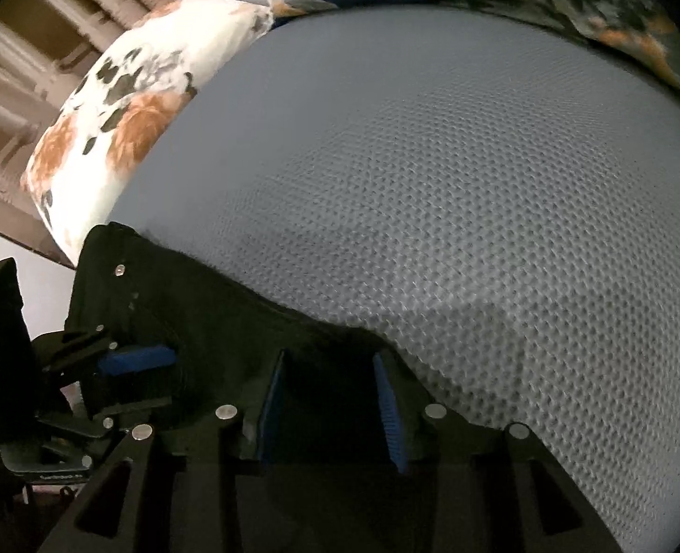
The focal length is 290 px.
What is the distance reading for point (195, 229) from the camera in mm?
215

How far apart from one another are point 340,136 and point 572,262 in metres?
0.161

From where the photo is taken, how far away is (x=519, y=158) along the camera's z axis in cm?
12.9

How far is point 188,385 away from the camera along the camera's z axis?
0.489ft

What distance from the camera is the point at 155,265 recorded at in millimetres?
193

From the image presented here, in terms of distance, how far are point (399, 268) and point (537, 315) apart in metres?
0.069

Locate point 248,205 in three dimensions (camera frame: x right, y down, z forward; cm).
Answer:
(-6.5, -5.0, 19.5)

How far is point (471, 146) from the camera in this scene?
142 mm

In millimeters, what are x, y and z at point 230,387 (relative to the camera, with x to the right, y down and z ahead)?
(-59, 60, 140)

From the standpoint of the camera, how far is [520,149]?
0.424 feet

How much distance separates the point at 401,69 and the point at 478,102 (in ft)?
0.250

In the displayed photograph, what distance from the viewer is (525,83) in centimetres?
13.9

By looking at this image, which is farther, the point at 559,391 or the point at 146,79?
the point at 146,79

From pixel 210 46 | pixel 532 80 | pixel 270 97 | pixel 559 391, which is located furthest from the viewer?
pixel 210 46

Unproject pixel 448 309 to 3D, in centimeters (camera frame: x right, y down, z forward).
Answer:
(4.8, 1.4, 12.1)

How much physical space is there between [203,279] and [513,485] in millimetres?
190

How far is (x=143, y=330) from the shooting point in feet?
0.562

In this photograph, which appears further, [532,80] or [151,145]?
[151,145]

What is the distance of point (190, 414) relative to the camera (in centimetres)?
14.2

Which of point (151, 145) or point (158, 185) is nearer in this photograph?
point (158, 185)

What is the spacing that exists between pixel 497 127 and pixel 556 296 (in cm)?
10.5

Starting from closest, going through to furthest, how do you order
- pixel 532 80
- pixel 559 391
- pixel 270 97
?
pixel 559 391
pixel 532 80
pixel 270 97

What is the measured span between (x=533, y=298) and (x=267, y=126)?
23.7cm
